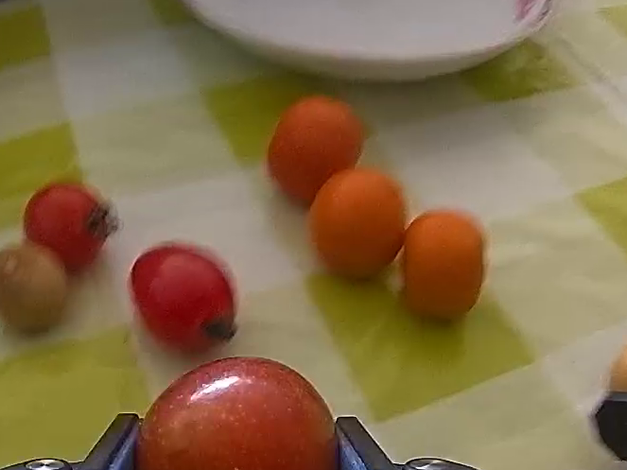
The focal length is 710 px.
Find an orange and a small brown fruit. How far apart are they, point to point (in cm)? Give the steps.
Orange: at (357, 222), depth ≈ 20.7 cm
Small brown fruit: at (26, 282), depth ≈ 19.9 cm
Gap across the image ≈ 9.9 cm
Depth gap = 20.7 - 19.9 = 0.8 cm
Straight-line distance = √(gap across the image² + depth gap²) = √(9.9² + 0.8²) = 9.9 cm
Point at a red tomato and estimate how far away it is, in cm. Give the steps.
Location: (183, 290)
Edges: (163, 245), (206, 348)
Size in the image = √((206 - 163)² + (348 - 245)²) = 112 px
True size ≈ 3.1 cm
Distance = focal length × true size / size in the image = 710 × 3.1 / 112 = 19.7 cm
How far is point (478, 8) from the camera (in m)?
0.312
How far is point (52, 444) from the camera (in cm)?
18.4
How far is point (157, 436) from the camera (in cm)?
12.8
